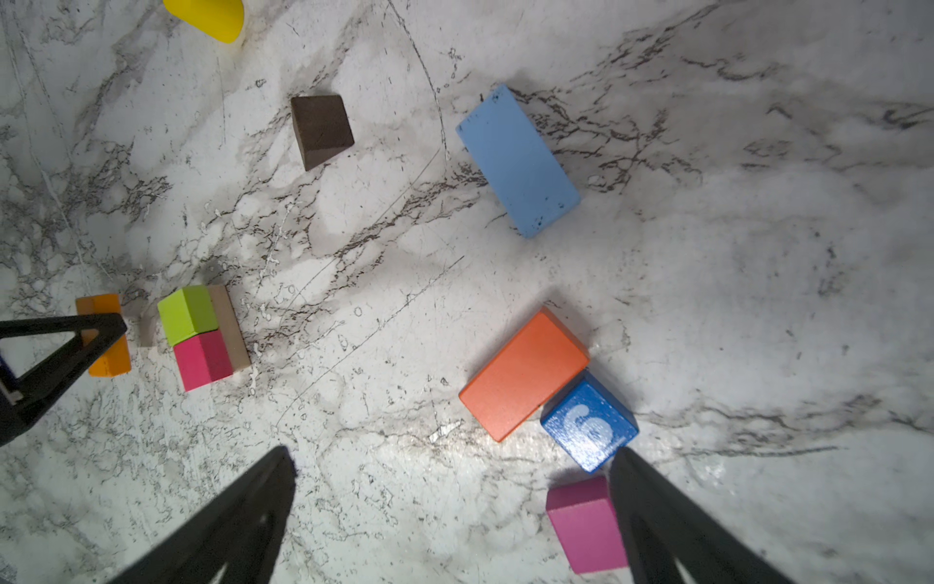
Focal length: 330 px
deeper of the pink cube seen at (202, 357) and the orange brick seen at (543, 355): the pink cube
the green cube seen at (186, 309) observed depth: 20.9 cm
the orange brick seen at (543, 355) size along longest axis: 6.1 cm
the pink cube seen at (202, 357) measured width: 3.1 cm
